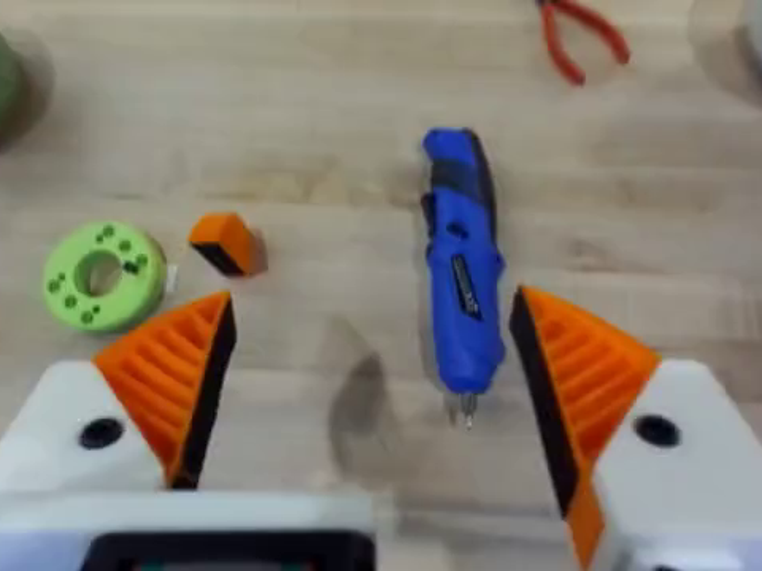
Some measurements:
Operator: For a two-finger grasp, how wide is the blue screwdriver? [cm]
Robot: approx. 5.0 centimeters
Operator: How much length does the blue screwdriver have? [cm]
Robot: approx. 20.2 centimeters
